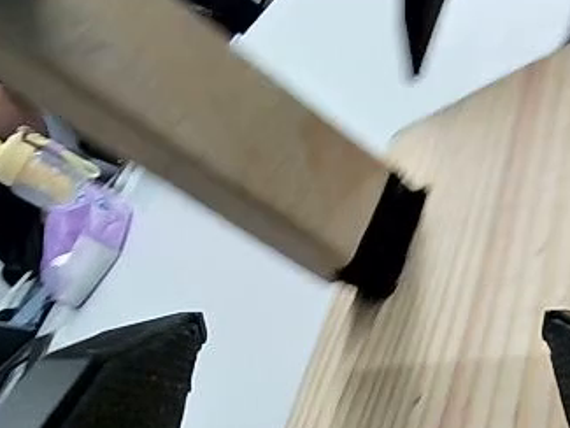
From the camera, how far is the crossbar seen at (134, 81)?
A. 3.4 cm
B. 7.2 cm
C. 15.1 cm
C
Which lies at the greater depth: the spot at pixel (348, 251) or the spot at pixel (100, 363)?
A. the spot at pixel (100, 363)
B. the spot at pixel (348, 251)
B
What is the Euclidean distance between the spot at pixel (285, 164) and the crossbar seen at (134, 81)?
A. 6.5 cm
B. 9.4 cm
C. 4.5 cm
D. 3.1 cm
C
I'd like the distance from the camera to the spot at pixel (213, 95).
A. 4.1 cm
B. 10.0 cm
C. 15.8 cm
D. 6.4 cm
C
I'd like to know the distance between the spot at pixel (213, 95) and the spot at pixel (100, 363).
A. 10.2 cm
B. 37.2 cm
C. 19.5 cm
D. 5.3 cm
A
